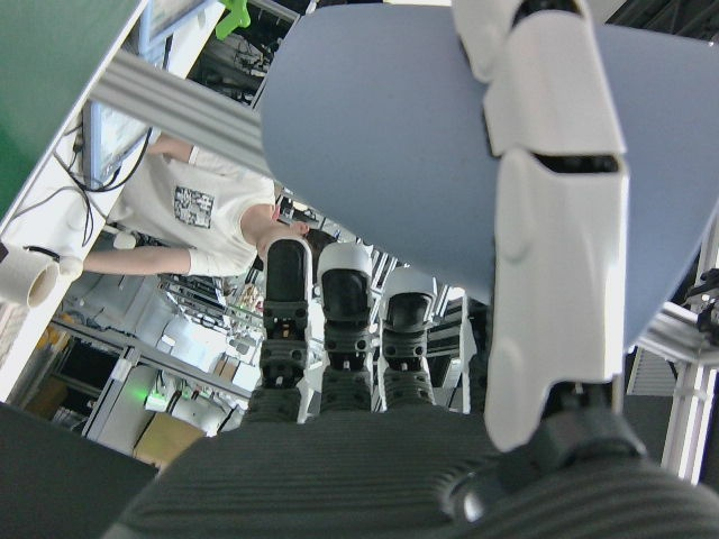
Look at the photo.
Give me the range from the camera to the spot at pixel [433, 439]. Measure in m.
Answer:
0.108 m
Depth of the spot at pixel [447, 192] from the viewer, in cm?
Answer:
17.6 cm
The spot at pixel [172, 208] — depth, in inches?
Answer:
65.4 in
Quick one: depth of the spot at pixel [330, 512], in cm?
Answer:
9.0 cm
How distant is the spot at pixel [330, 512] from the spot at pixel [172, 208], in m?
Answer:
1.699 m
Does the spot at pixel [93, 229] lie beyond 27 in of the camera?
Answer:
Yes
